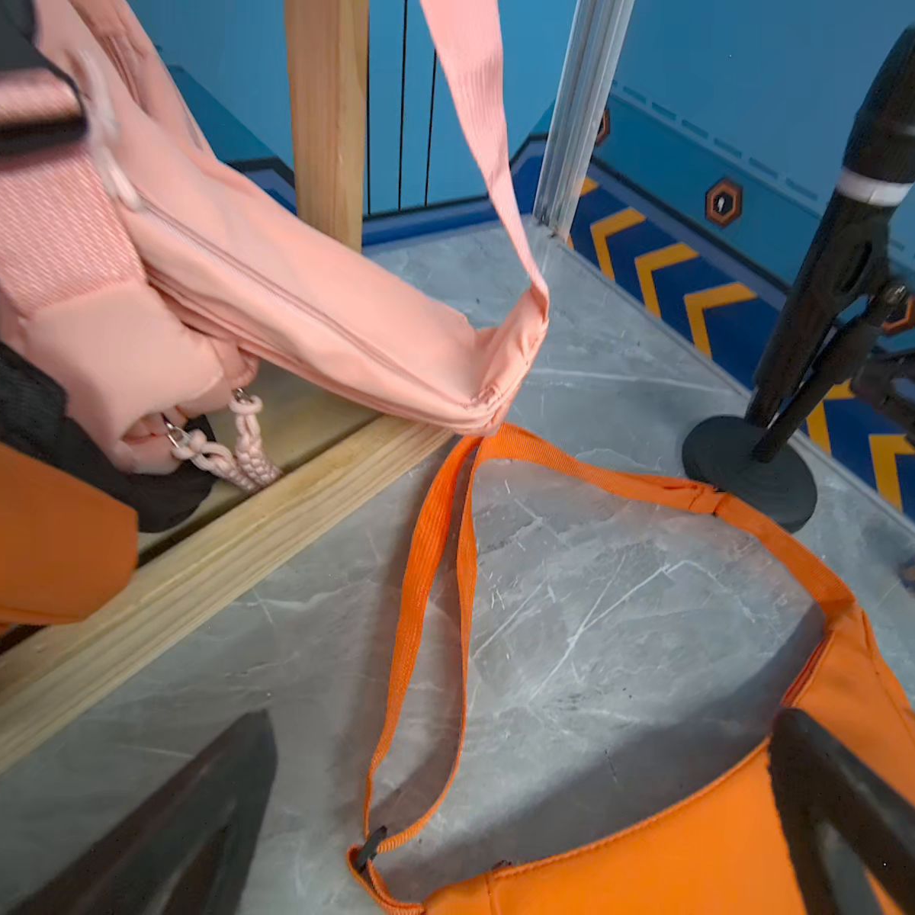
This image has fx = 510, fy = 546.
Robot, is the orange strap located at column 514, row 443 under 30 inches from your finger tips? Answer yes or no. yes
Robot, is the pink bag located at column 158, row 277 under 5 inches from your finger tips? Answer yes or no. no
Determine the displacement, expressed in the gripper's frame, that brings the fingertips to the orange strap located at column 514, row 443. 0.4 inches to the left / 3.3 inches down / 11.2 inches forward
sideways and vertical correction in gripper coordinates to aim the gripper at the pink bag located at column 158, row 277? 5.5 inches to the left / 2.1 inches up
